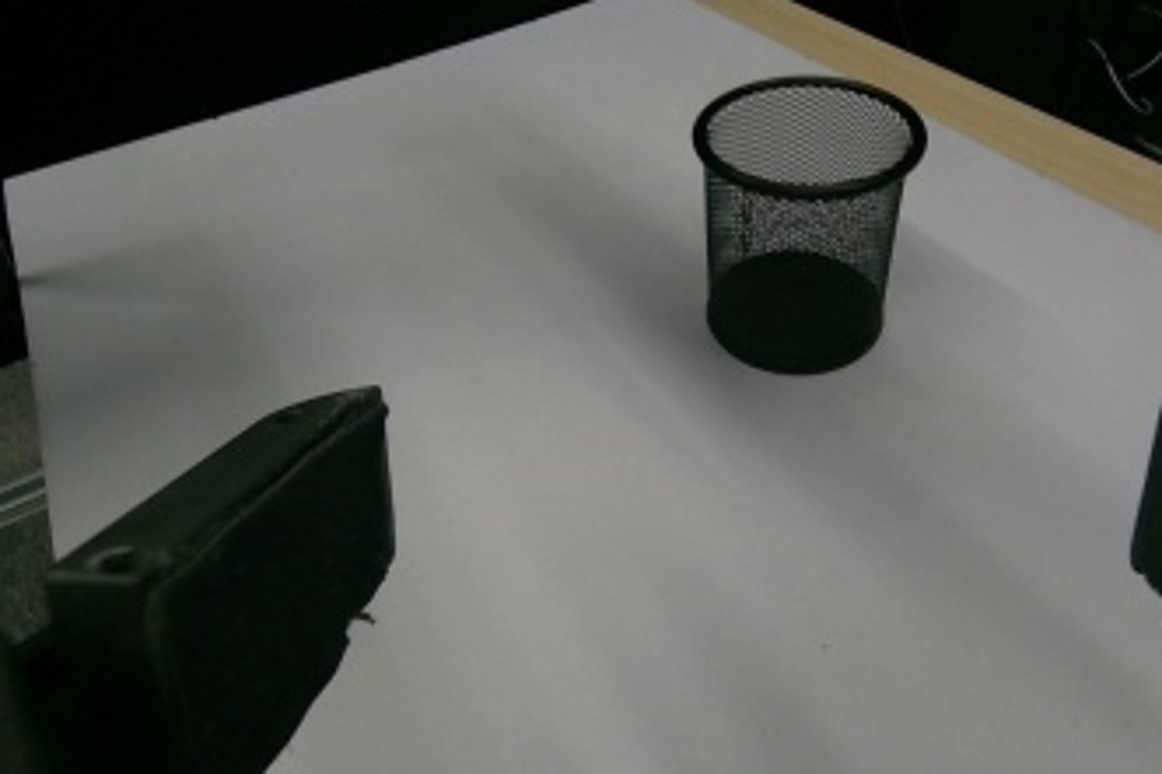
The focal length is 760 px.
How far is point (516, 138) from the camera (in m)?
0.49
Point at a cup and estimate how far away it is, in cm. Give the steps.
Pixel: (813, 141)
Edges: (810, 78), (810, 372)
Span in the image = 372 - 78 = 294 px
Actual span ≈ 12.6 cm
Depth = focal length · actual span / span in the image = 760 · 12.6 / 294 = 32.6 cm
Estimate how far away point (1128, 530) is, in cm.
27.4
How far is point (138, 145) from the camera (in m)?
0.52
